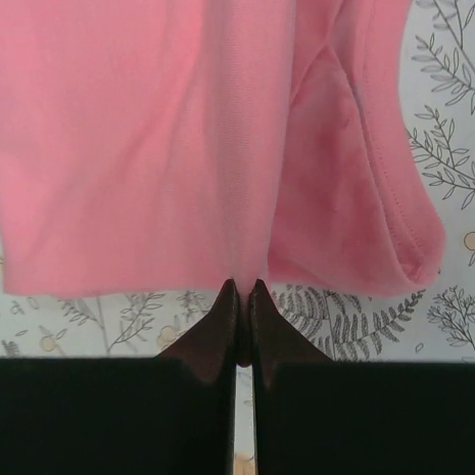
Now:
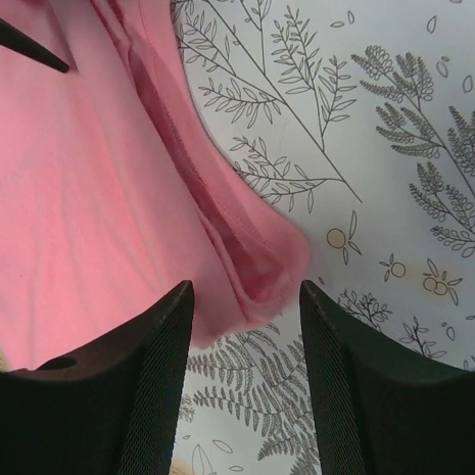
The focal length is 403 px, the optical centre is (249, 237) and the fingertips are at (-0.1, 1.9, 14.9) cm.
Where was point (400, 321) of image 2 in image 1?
out of view
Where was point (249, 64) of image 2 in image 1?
out of view
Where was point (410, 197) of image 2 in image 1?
out of view
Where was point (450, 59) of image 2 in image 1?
out of view
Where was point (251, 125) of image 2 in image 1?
[451, 104]
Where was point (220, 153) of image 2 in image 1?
[402, 114]
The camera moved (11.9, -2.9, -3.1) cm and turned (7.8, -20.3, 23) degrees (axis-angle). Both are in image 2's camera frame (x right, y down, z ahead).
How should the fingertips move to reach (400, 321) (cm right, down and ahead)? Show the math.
Same point in image 1: out of view, so can't triangulate
Depth ≈ 16.1 cm
Right of the camera = (x − centre x) × depth / focal length = (400 − 249) × 16.1 / 403 = 6.0 cm
Down from the camera = (y − centre y) × depth / focal length = (321 − 237) × 16.1 / 403 = 3.4 cm
Offset = (right, down, depth) − fingertips = (6.0, 3.4, 16.1) − (-0.1, 1.9, 14.9) = (6.1, 1.5, 1.2) cm
Between the fingers? no
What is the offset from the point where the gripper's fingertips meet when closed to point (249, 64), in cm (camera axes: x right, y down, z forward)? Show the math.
Same point in image 1: out of view, so can't triangulate
Depth ≈ 17.5 cm
Right of the camera = (x − centre x) × depth / focal length = (249 − 249) × 17.5 / 403 = 0.0 cm
Down from the camera = (y − centre y) × depth / focal length = (64 − 237) × 17.5 / 403 = -7.5 cm
Offset = (right, down, depth) − fingertips = (0.0, -7.5, 17.5) − (-0.1, 1.9, 14.9) = (0.1, -9.4, 2.6) cm
Between the fingers? no
